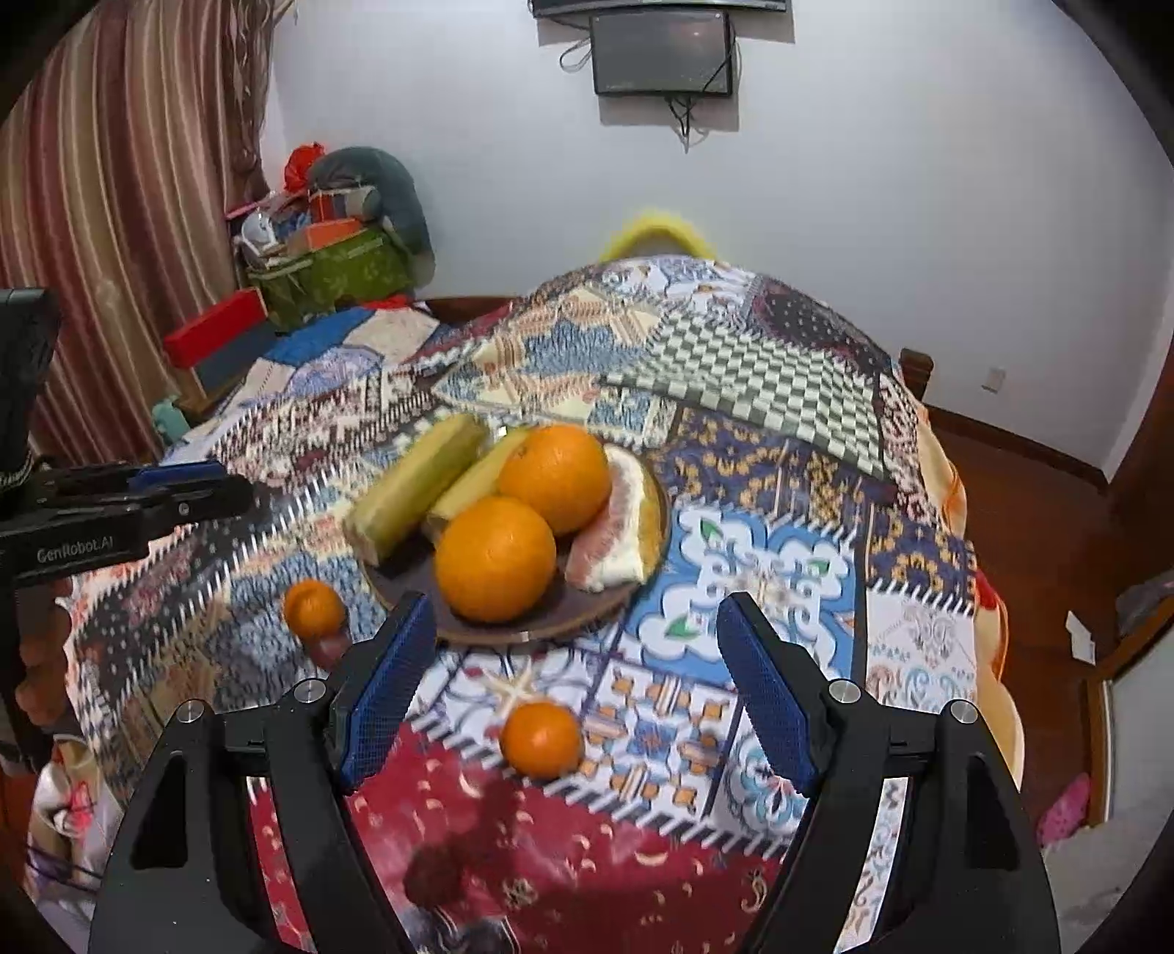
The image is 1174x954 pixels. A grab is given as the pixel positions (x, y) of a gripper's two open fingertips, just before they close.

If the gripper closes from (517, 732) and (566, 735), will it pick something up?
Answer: No

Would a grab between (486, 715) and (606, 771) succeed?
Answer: Yes

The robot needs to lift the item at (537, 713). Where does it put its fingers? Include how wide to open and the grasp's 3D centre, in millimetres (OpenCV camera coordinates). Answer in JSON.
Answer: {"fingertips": [[478, 760], [604, 727]], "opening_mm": 56, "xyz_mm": [-14, 109, 169]}

